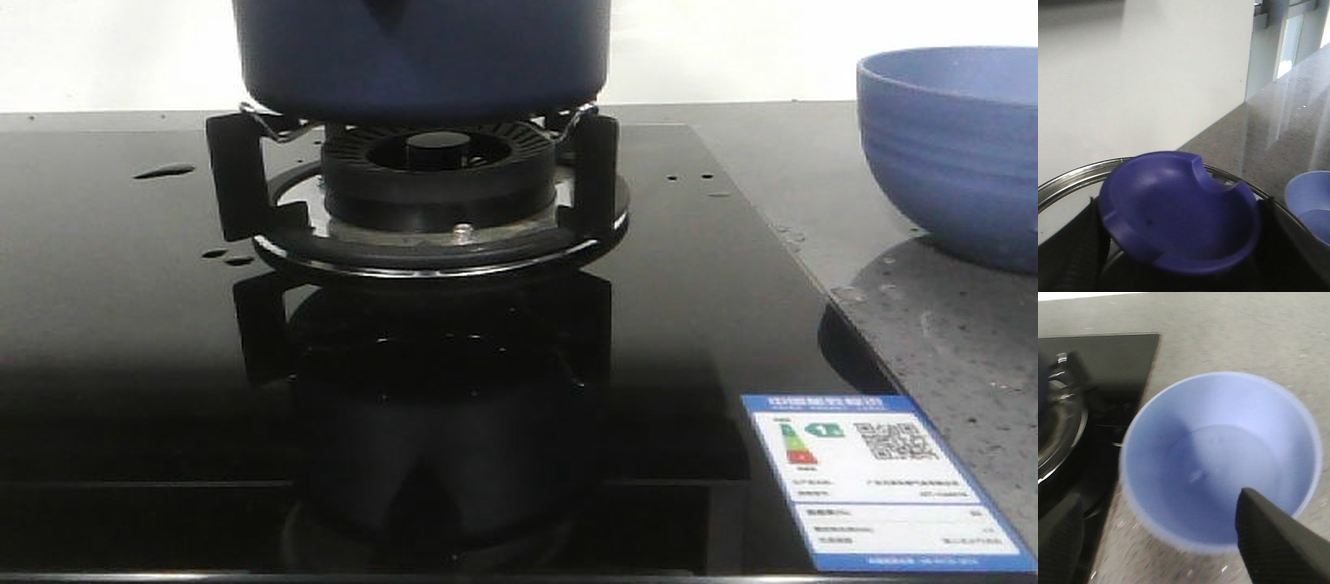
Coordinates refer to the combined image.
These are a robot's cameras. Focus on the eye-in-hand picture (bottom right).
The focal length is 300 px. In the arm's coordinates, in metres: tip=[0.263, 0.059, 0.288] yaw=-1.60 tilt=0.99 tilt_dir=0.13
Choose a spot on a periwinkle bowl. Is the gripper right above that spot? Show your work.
Periwinkle bowl: pixel (1220, 457)
Where the gripper would land: (1212, 578)
Gap right in the picture ≈ 0.023 m
Gap up in the picture ≈ 0.104 m
Picture right, in the arm's axes = (cos(yaw), sin(yaw)) = (cos(-1.60), sin(-1.60)) = (-0.029, -1.000)
Picture up, in the arm's axes = (-sin(yaw), cos(yaw)) = (1.000, -0.029)
Move = gap right · picture right + gap up · picture up = 0.023 · (-0.029, -1.000) + 0.104 · (1.000, -0.029) = (0.103, -0.026) m
Target = tip + move = (0.263, 0.059) + (0.103, -0.026) = (0.366, 0.033) m
Length of the move = √(0.103² + (-0.026)²) = 0.106 m
Lined up (within 0.02 m)? 0.106 ≥ 0.02, so no
